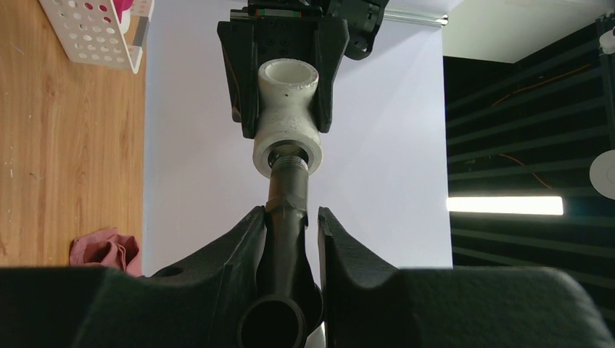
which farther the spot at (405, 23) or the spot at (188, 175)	spot at (405, 23)
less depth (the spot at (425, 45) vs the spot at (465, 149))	spot at (425, 45)
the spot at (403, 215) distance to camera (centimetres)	98.3
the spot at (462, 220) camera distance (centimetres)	282.1
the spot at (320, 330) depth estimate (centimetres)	10.7
